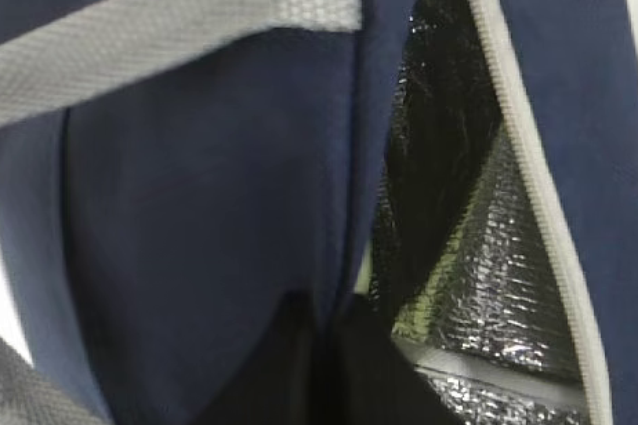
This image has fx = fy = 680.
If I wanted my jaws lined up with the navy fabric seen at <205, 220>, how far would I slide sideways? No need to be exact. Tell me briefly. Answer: 1 inch to the left or so.
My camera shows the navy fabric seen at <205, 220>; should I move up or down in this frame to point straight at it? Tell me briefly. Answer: In the picture, up.
